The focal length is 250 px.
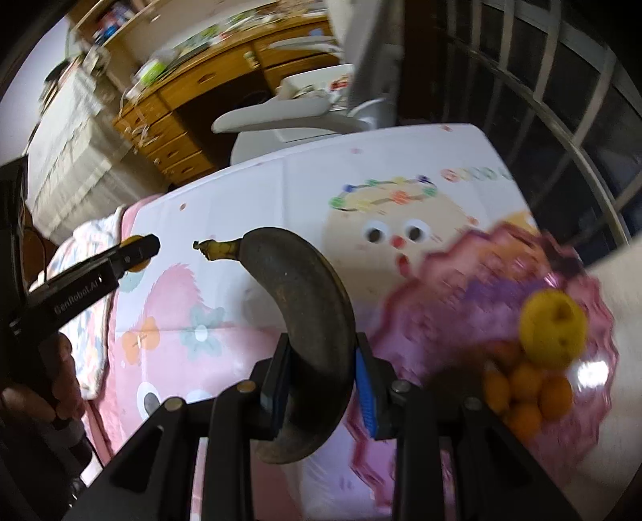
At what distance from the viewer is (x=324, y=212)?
0.286 metres

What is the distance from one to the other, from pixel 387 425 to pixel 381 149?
333 millimetres

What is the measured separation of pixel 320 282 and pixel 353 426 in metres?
0.107

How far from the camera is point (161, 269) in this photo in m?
0.324

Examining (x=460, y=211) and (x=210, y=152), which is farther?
(x=210, y=152)

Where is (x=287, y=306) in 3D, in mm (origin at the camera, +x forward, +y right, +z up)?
(109, -15, -14)

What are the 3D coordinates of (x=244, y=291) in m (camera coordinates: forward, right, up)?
(0.276, -0.090, -0.019)

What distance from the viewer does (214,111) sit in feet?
3.604

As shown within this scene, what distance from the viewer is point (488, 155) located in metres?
0.264

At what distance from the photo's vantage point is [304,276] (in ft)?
0.361

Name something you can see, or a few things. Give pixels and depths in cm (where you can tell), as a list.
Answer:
- yellow apple (553, 335)
- purple fruit plate (462, 289): 18.3 cm
- dark overripe banana (305, 297): 10.6 cm

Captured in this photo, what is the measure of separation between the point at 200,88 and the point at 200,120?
295 millimetres

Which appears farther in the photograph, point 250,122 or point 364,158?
point 250,122

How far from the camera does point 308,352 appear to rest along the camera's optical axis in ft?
0.323

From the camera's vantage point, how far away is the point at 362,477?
0.127 metres

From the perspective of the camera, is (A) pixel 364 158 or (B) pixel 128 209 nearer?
(A) pixel 364 158

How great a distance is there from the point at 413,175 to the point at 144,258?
303mm

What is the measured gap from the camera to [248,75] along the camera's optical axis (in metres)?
0.769
